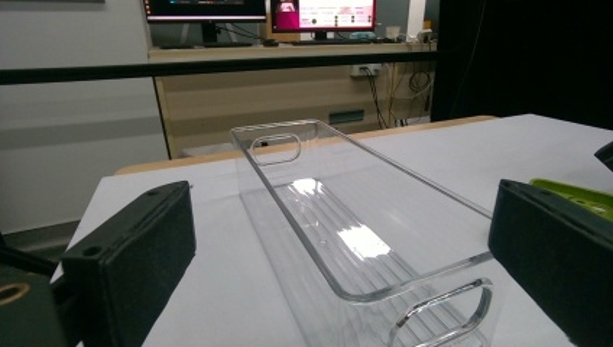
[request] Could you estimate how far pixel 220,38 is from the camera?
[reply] Pixel 220,38 sits about 79.9 in away.
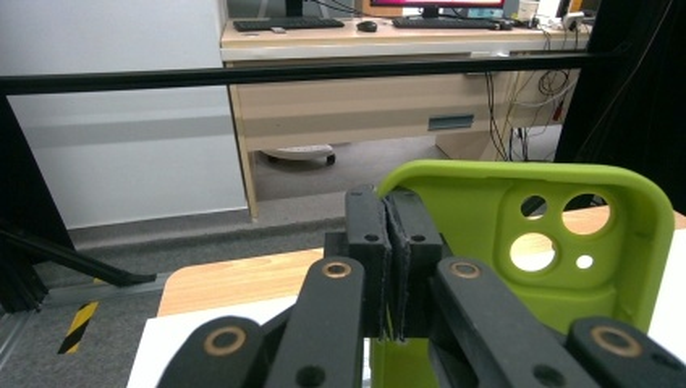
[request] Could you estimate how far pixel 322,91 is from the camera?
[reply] Pixel 322,91 sits about 53.7 in away.
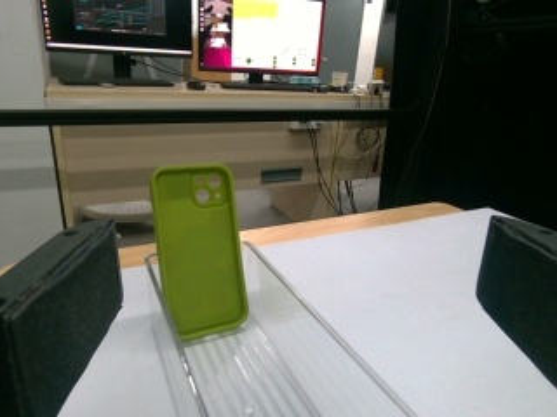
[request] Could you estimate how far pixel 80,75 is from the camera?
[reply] Pixel 80,75 sits about 73.5 in away.
